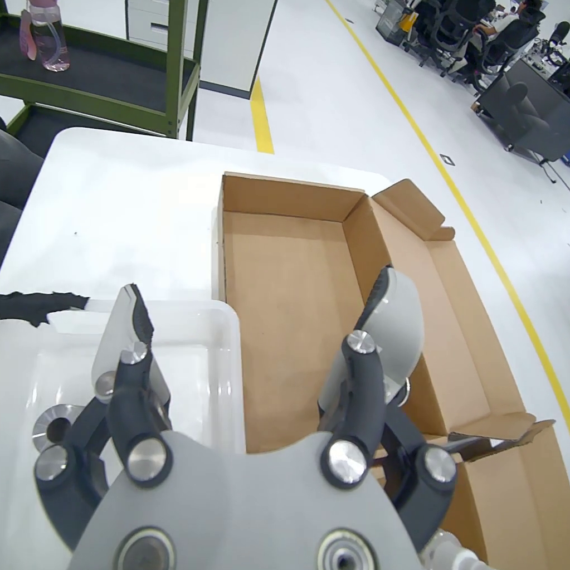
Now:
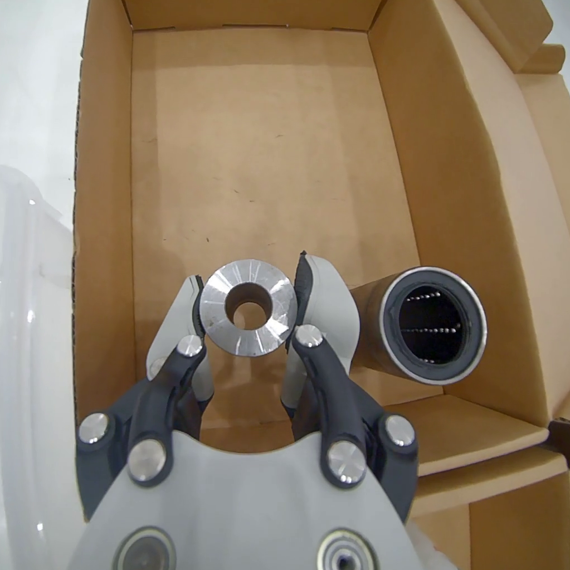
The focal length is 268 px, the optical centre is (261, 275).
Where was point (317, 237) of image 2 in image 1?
[322, 335]
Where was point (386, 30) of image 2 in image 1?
[353, 226]
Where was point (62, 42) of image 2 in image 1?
[175, 208]
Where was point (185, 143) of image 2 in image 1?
[250, 278]
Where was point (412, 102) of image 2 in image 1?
[367, 267]
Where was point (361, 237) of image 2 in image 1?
[344, 336]
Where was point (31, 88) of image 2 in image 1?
[156, 233]
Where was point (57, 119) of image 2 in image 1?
[174, 255]
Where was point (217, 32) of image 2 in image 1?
[265, 217]
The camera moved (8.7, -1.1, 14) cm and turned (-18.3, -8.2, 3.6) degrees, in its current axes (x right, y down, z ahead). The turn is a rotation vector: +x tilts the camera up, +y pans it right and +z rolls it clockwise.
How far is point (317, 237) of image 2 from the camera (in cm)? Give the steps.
Match in image 1: (322, 335)
Lens distortion: small
Without the rotation = (322, 335) rotated by (18.3, 8.2, -3.6) degrees = (364, 244)
Parallax in x = 364 - 317 = 47 px
Pixels from centre = 364 - 261 = 103 px
Depth = (focal length × move right - pixels from centre × move ahead) / parallax = (268 × 8.7 - 103 × 14) / 47 = (2331.6 - 1442) / 47 = 889.6 / 47 = 18.9 cm
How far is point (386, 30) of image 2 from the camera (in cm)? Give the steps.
Match in image 1: (353, 226)
Lens distortion: too large to triangulate
Estimated depth ≈ 20.1 cm
